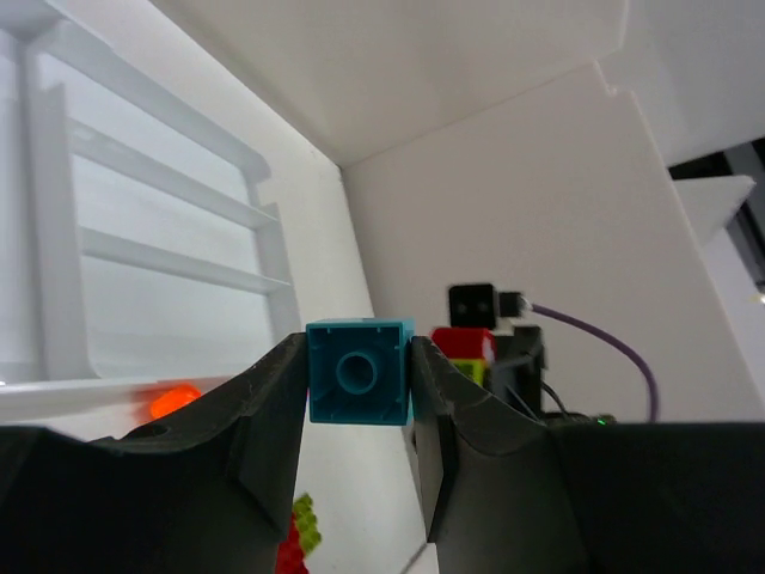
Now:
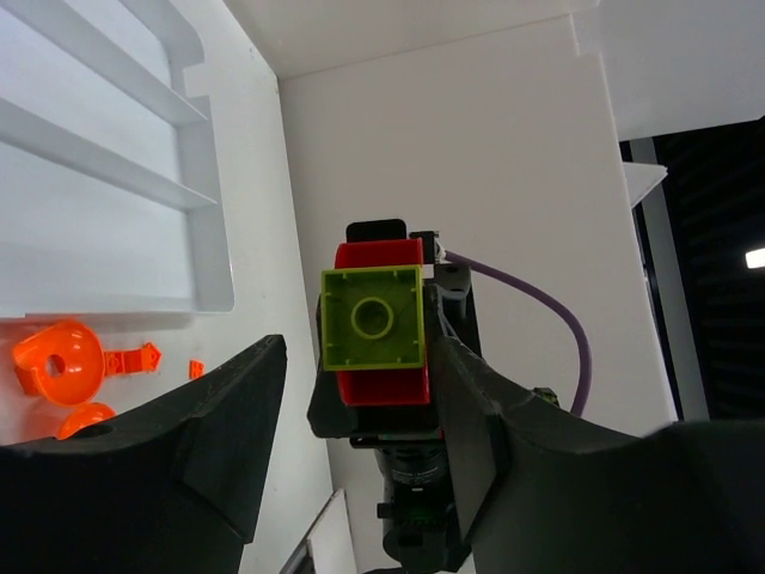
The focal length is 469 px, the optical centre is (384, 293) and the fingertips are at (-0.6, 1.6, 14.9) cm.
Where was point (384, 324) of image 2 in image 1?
[369, 379]
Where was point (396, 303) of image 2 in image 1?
[379, 358]
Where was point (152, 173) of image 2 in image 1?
[236, 271]
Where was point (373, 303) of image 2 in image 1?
[357, 358]
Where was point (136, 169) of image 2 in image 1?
[224, 269]
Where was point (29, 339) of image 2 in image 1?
[159, 400]
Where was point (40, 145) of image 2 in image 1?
[158, 265]
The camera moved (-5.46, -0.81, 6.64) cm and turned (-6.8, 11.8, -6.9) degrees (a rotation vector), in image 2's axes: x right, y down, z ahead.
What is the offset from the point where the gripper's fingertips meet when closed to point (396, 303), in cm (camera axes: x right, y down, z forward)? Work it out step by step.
In image 1: (379, 358)
Lens distortion: small
With the camera's turn undone = (379, 358) rotated by (6.8, -11.8, 6.9) degrees = (277, 296)
Shift in x = 277 - 396 = -119 px
Pixels from centre = 277 - 384 = -107 px
Depth = (focal length · move right - pixels from centre · move ahead) / shift = (469 · (-5.46) - (-107) · 6.64) / (-119) = (-2560.74 - (-710.48)) / (-119) = -1850.26 / (-119) = 15.5 cm
Right of the camera = (x - centre x) · depth / focal length = (396 - 384) · 15.5 / 469 = 0.4 cm
Down from the camera = (y - centre y) · depth / focal length = (303 - 293) · 15.5 / 469 = 0.3 cm
From the fingertips = (right, down, depth) - fingertips = (0.4, 0.3, 15.5) - (-0.6, 1.6, 14.9) = (1.0, -1.3, 0.6) cm
Is that point where the fingertips would close? maybe
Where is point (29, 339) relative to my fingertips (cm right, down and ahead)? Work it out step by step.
In image 1: (159, 400)
Lens distortion: small
With the camera's turn undone = (159, 400) rotated by (6.8, -11.8, 6.9) degrees = (21, 316)
Shift in y = 316 - 339 = -23 px
Pixels from centre = 316 - 293 = 23 px
Depth = (focal length · move down - pixels from centre · move ahead) / shift = (469 · (-0.81) - 23 · 6.64) / (-23) = (-379.89 - 152.72) / (-23) = -532.61 / (-23) = 23.2 cm
Right of the camera ≈ -17.9 cm
Down from the camera ≈ 2.3 cm
From the fingertips = (right, down, depth) - fingertips = (-17.9, 2.3, 23.2) - (-0.6, 1.6, 14.9) = (-17.3, 0.7, 8.3) cm
Is that point where the fingertips would close? no
